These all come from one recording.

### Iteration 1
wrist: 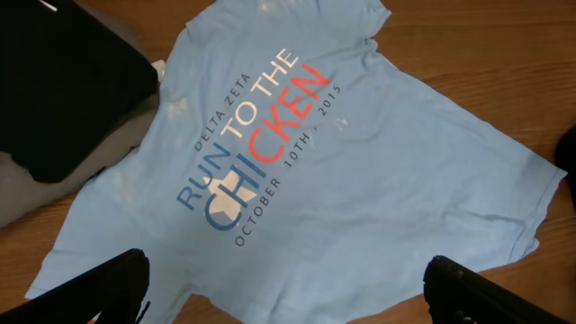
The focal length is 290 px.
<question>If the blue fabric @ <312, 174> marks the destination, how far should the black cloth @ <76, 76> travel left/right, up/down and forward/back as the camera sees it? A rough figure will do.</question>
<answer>right 11 inches; down 5 inches; forward 5 inches</answer>

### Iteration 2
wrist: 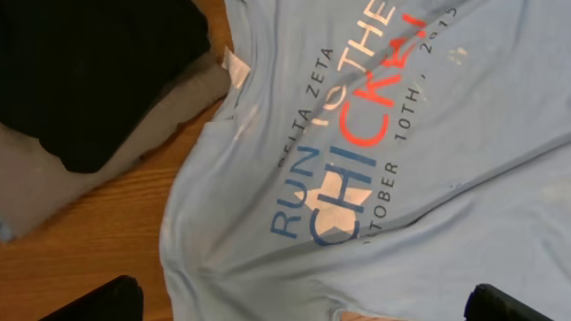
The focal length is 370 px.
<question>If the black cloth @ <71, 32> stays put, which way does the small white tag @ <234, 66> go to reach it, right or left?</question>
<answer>left</answer>
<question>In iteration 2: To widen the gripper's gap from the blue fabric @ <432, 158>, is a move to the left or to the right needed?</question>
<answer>left</answer>
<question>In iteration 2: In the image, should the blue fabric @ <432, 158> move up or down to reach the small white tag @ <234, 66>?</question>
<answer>up</answer>
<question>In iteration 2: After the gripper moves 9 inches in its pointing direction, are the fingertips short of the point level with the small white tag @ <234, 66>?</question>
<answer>yes</answer>
